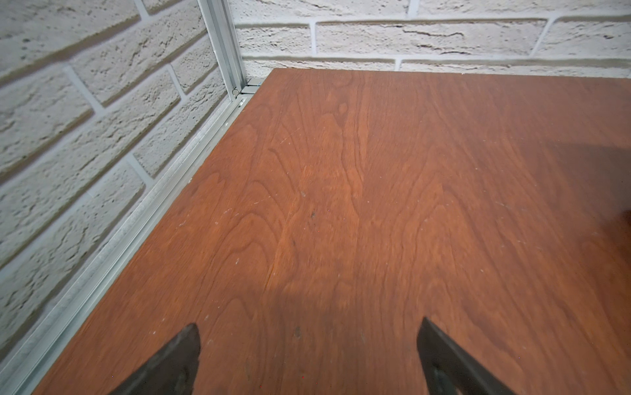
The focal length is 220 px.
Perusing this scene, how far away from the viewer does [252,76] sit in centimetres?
44.0

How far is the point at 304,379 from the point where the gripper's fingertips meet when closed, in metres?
0.063

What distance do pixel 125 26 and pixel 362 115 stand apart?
0.289 m

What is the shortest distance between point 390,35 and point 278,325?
1.332ft

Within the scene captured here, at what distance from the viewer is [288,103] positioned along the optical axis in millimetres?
340

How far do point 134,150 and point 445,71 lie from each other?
1.539 feet

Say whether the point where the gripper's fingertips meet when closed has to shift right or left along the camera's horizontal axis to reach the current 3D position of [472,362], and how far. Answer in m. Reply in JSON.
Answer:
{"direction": "right", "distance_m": 0.052}

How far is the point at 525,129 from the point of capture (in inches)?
10.26

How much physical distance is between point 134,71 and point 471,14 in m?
0.444

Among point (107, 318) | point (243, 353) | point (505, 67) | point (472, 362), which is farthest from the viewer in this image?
point (505, 67)

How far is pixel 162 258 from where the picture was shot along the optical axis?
0.195 meters

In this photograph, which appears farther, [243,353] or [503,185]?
[503,185]

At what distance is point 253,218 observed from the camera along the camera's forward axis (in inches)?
8.42

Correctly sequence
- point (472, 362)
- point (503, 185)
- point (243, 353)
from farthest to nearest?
point (503, 185)
point (243, 353)
point (472, 362)

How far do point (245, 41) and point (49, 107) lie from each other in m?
0.305

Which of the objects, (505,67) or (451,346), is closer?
(451,346)

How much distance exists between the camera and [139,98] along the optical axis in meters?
0.266

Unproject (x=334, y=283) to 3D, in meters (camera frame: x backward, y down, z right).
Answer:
(-0.169, 0.056, 0.019)

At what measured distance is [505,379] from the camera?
0.416ft

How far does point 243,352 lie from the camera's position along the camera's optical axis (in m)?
0.145

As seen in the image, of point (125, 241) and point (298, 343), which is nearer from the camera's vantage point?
point (298, 343)

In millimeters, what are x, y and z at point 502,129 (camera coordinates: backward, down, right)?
(-264, -85, 231)

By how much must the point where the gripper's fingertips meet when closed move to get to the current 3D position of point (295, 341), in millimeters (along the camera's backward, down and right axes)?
(-53, 34, -9)

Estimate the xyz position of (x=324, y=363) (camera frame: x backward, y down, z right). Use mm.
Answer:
(-138, 93, 10)

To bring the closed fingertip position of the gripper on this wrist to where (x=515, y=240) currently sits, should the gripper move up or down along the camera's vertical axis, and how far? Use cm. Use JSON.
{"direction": "up", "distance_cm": 2.5}

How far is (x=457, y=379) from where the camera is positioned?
0.223 feet

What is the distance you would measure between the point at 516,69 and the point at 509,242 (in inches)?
12.41
